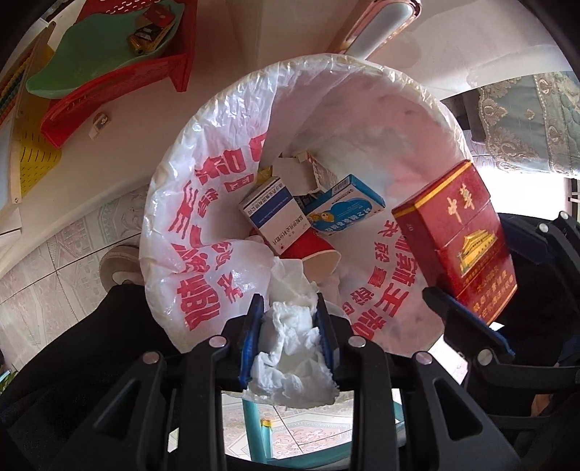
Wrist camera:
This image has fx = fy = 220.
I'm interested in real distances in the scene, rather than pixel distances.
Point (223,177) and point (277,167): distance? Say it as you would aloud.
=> fifteen centimetres
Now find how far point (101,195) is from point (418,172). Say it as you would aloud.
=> thirty-seven centimetres
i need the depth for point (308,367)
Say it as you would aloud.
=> seven centimetres
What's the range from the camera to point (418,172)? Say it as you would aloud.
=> seventeen centimetres
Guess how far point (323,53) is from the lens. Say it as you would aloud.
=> nine centimetres
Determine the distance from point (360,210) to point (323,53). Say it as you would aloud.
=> twenty centimetres
